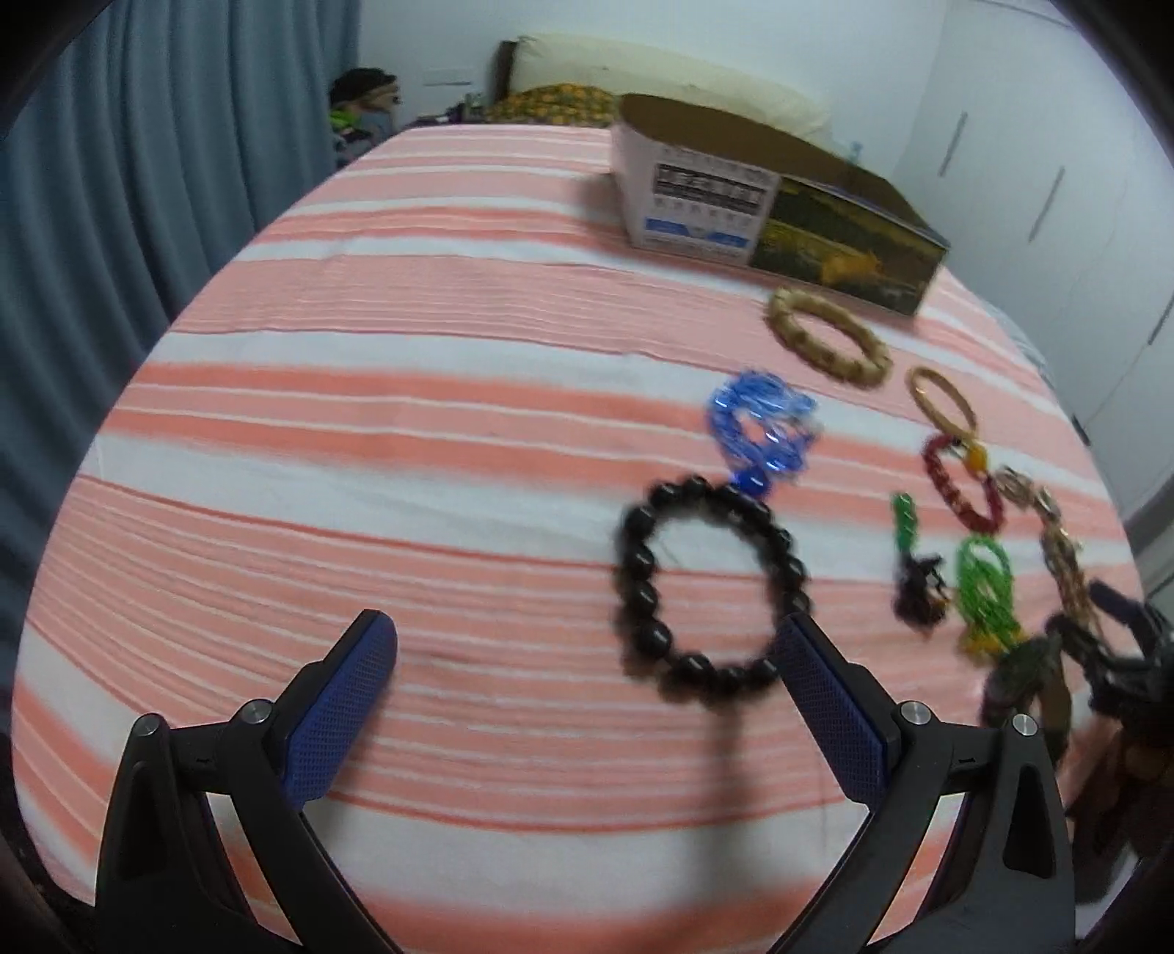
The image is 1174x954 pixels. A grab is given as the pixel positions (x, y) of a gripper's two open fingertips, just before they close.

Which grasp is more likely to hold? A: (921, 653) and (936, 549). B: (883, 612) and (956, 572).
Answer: A

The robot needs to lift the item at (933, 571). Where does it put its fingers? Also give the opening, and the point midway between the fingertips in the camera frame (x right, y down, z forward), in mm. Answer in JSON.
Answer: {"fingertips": [[914, 655], [924, 532]], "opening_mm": 64, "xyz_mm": [142, 43, 147]}

